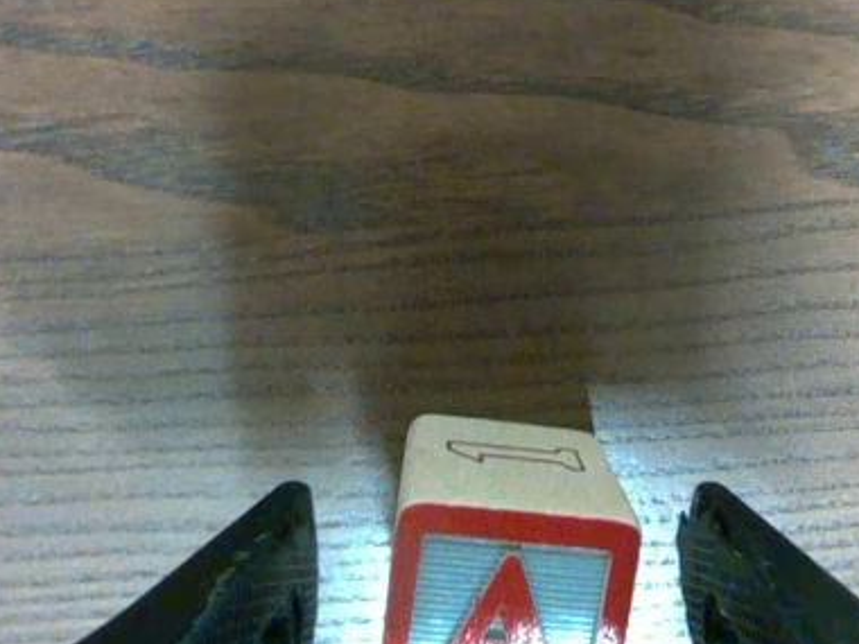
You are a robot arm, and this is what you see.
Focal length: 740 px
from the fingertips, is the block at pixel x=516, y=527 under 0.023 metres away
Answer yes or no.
yes
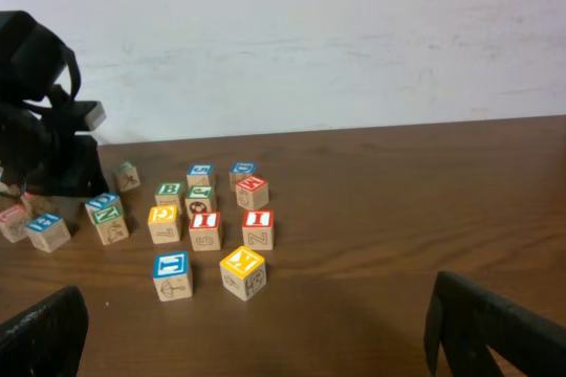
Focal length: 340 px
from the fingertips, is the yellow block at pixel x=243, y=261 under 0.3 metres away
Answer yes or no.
yes
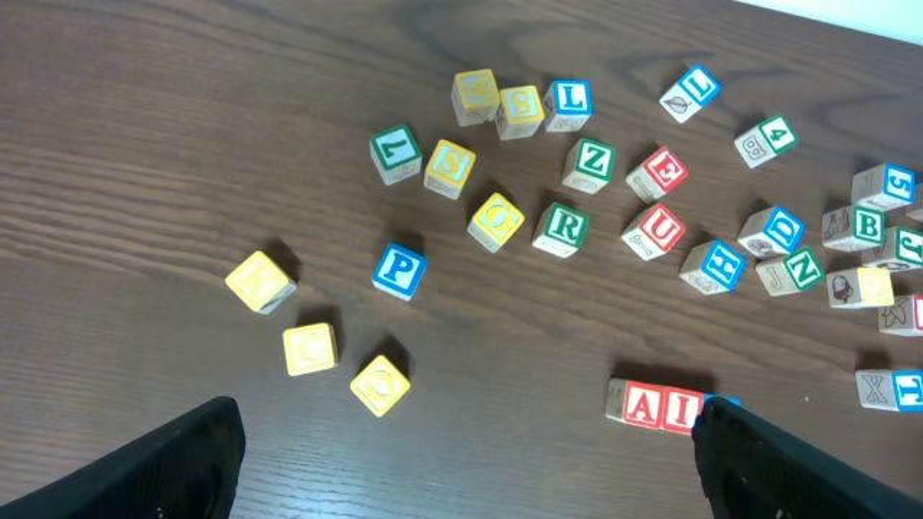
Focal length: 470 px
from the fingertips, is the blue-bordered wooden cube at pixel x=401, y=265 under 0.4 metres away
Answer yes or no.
yes
